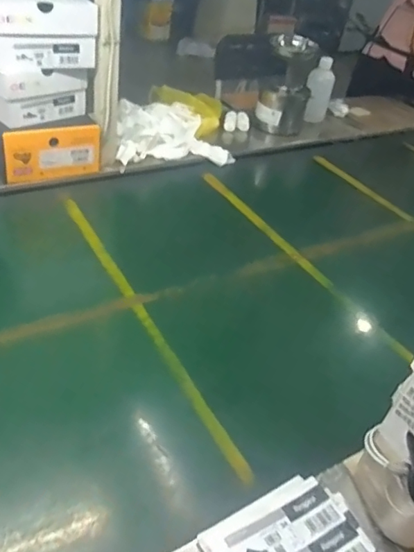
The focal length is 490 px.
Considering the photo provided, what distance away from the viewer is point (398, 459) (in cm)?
50.8

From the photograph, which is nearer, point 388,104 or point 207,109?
point 207,109

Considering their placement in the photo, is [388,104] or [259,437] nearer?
[259,437]

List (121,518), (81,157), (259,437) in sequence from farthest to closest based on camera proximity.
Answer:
(81,157) > (259,437) > (121,518)

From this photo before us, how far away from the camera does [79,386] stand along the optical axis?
62.5 centimetres

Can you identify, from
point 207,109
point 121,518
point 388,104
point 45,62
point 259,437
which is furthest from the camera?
point 388,104

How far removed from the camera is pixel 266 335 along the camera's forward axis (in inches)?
32.33

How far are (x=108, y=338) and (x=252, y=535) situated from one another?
0.325 meters

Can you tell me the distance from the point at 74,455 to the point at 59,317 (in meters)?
0.231

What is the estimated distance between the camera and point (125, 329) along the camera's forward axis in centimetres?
72.5

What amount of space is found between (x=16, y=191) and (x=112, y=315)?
0.389 m

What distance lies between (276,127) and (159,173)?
40.2 centimetres

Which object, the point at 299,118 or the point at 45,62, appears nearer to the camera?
the point at 45,62

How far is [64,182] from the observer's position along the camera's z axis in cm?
102.9

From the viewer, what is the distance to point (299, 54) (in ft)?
4.219

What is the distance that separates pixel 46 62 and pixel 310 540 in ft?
2.918

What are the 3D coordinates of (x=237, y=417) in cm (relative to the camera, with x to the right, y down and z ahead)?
(4.9, 23.0, 80.1)

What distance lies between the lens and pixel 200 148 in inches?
47.37

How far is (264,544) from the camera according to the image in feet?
1.626

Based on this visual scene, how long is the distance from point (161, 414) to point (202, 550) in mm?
176

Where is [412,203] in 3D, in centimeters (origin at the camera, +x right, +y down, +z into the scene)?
(75.8, -26.8, 185.4)

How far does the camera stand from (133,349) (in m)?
0.689

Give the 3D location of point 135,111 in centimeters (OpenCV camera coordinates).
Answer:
(-17.7, -40.6, 118.6)
